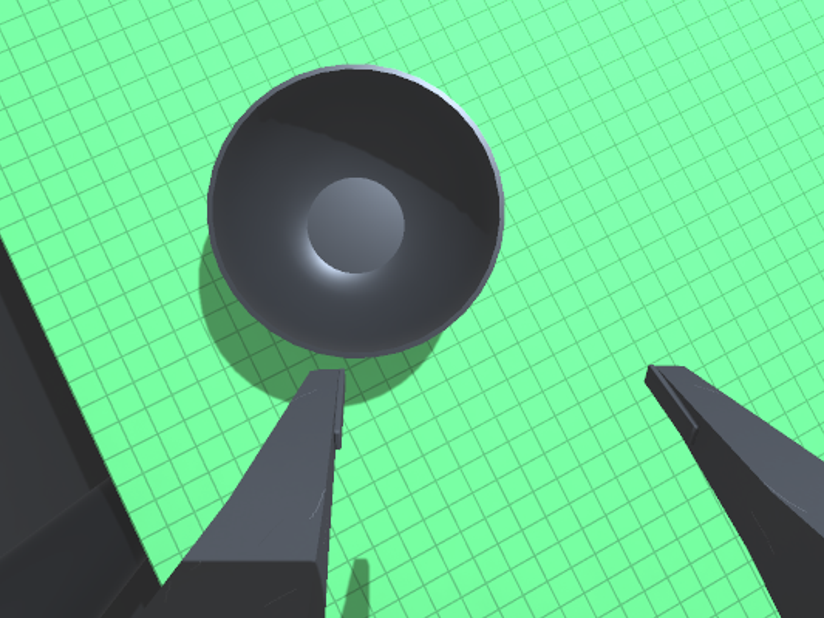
<question>In a straight line, how far is the bowl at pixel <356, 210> from the fingertips in inches?</question>
<answer>9.7 inches</answer>
<question>The spot at pixel <203, 16>: lateral and vertical shift needed to align the TCP in inches?</question>
<answer>5.7 inches to the left; 2.4 inches up</answer>
<question>Before grasping the spot at pixel <676, 438>, should you move the gripper right?</question>
<answer>yep</answer>
